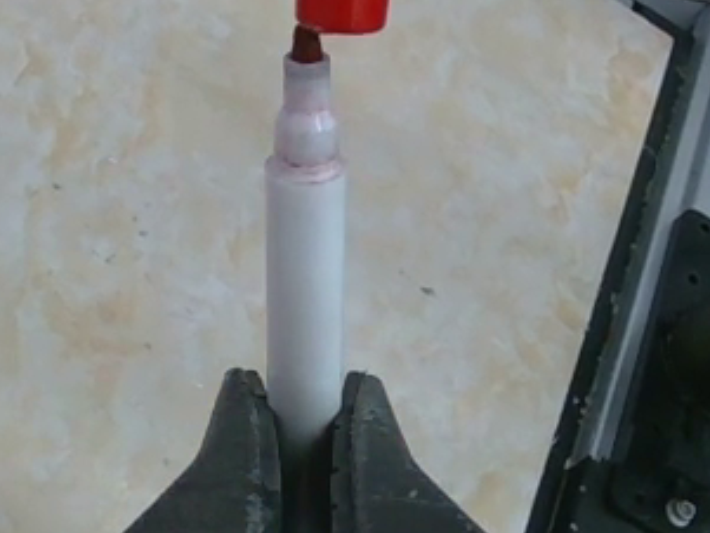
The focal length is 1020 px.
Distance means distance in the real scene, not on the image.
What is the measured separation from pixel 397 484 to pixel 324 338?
0.02 meters

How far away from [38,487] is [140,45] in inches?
8.90

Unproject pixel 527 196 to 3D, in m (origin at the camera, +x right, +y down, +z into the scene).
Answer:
(0.093, -0.038, 0.559)

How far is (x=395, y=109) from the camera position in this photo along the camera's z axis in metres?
0.55

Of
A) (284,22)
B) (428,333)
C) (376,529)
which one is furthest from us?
(284,22)

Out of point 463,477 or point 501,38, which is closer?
point 463,477

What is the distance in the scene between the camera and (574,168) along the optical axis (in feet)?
1.92

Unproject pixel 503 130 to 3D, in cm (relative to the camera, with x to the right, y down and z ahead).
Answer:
(8.2, -7.6, 57.4)

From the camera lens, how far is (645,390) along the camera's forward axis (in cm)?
51.2

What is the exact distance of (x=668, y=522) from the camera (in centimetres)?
48.2

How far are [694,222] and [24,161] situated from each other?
1.190 ft

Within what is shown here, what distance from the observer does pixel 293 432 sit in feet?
0.41

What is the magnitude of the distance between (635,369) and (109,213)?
0.890 feet

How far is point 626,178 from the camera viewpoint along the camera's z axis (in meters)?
0.60

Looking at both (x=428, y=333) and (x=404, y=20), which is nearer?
(x=428, y=333)

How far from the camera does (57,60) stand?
0.48 meters

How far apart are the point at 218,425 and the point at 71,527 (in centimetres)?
28.9

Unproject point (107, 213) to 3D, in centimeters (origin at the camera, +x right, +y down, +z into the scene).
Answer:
(-11.1, -2.4, 45.2)

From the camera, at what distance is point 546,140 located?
1.921 ft

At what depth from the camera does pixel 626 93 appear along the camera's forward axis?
2.077 ft

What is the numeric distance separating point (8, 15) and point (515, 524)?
1.101 ft

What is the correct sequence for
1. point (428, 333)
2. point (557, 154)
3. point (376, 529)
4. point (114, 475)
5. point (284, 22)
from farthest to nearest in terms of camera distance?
point (557, 154)
point (284, 22)
point (428, 333)
point (114, 475)
point (376, 529)

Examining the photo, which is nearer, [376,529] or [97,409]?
[376,529]
